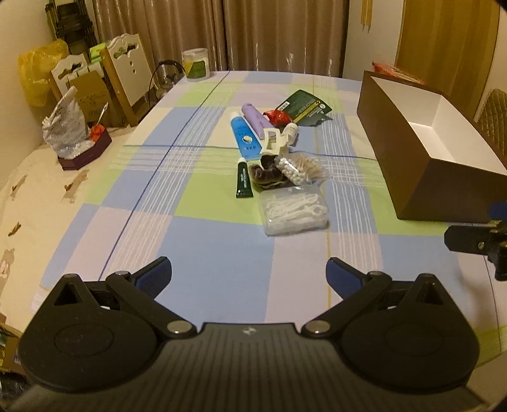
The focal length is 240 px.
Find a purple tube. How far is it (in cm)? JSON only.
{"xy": [254, 118], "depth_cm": 48.4}
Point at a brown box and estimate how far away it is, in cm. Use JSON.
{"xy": [442, 172], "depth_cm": 23.1}
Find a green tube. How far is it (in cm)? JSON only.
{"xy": [243, 190], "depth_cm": 35.8}
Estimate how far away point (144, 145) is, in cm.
46.9
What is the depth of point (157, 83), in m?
1.179
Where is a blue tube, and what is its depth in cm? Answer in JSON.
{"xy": [249, 145], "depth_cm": 43.4}
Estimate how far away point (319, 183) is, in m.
0.369
